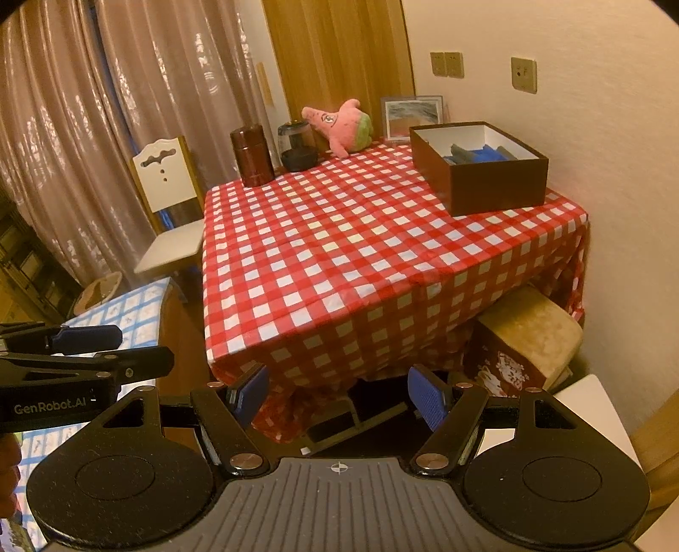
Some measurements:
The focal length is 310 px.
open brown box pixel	(487, 187)
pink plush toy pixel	(341, 125)
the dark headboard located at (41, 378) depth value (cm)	No dark headboard in view.
